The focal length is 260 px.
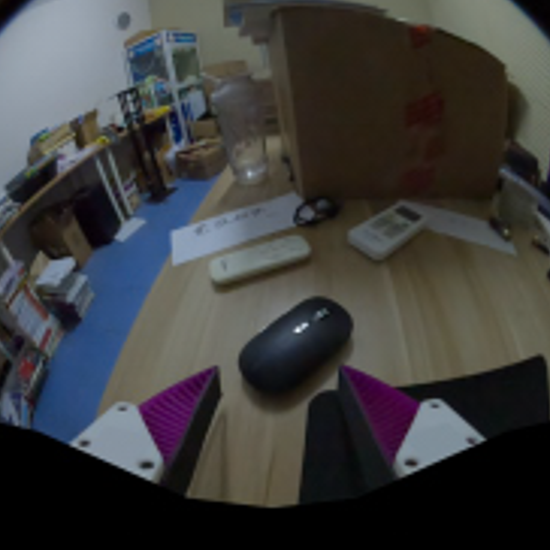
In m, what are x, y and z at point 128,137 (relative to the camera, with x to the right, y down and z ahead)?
(-1.473, -1.373, 2.085)

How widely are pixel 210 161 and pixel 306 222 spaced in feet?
7.644

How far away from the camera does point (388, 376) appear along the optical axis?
0.195 meters

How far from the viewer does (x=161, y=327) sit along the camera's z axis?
0.856 ft

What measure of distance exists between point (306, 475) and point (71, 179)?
102.96 inches

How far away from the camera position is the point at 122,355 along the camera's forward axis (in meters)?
0.238

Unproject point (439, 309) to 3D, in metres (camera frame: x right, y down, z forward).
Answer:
(0.169, 0.037, 0.232)

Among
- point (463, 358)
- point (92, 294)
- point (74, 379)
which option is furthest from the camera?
point (92, 294)

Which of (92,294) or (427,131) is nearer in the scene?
(427,131)

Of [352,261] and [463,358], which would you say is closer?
[463,358]

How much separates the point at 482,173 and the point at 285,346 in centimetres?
46.2

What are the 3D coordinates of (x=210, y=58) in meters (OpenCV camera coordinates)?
(-0.859, -2.865, 2.532)

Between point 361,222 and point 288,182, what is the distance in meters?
0.180

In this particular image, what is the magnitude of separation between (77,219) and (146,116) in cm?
135.9

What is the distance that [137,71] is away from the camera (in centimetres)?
207.7

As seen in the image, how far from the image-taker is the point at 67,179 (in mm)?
1670

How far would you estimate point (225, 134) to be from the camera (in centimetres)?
41.5

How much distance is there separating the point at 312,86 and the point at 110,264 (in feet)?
6.043

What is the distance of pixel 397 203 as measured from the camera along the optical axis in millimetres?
347

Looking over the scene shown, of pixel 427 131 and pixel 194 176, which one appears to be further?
pixel 194 176

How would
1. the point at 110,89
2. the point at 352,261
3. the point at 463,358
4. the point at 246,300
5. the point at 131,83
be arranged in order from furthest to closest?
1. the point at 131,83
2. the point at 110,89
3. the point at 352,261
4. the point at 246,300
5. the point at 463,358

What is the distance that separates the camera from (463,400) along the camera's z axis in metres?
0.150

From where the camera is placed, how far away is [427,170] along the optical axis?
350mm
